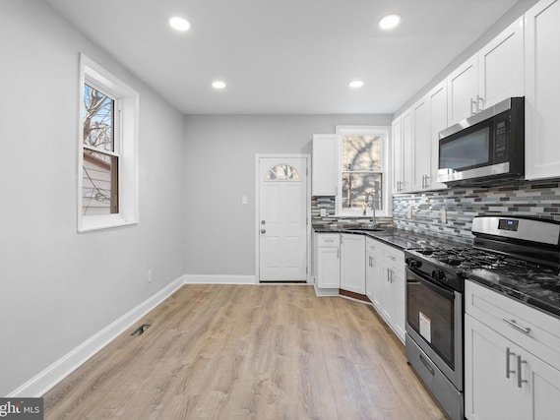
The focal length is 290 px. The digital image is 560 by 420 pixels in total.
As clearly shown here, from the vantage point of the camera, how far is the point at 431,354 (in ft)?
6.04

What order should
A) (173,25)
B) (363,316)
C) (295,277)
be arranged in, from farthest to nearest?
(295,277), (363,316), (173,25)

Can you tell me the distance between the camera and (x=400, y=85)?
3392mm

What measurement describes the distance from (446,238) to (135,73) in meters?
3.75

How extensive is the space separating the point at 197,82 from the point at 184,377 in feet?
9.86

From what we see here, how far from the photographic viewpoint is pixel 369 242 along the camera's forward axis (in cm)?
343

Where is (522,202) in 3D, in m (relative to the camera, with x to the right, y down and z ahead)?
(1.71, -0.06, 1.96)

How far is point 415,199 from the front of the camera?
143 inches

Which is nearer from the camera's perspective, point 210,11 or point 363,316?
point 210,11

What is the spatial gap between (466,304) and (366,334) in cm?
145

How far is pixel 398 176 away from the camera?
354cm

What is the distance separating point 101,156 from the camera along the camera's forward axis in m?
2.92

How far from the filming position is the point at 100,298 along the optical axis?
8.69 ft

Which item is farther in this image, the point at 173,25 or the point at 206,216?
the point at 206,216

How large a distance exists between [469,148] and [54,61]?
3.07 metres

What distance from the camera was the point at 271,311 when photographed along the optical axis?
3418mm

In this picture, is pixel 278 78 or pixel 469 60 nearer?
pixel 469 60

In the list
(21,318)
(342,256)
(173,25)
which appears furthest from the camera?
(342,256)

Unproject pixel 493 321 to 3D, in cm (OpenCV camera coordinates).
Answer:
(100, 52, 131)

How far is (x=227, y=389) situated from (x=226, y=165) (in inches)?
130

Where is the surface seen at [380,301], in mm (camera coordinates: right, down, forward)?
(1082, 983, 3049)

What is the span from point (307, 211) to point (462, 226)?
231 centimetres

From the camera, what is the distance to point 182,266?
180 inches
